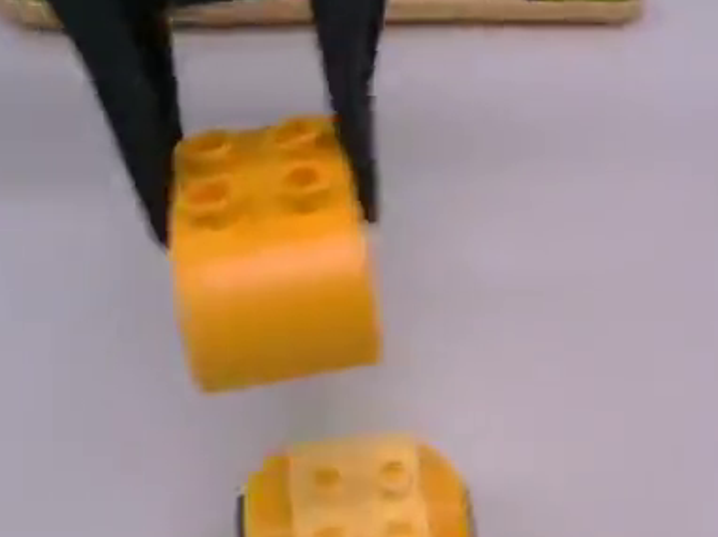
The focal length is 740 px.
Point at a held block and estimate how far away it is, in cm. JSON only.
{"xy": [271, 258], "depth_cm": 11.9}
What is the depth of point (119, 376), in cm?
23.9
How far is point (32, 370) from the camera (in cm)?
23.7
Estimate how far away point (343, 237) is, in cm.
12.1
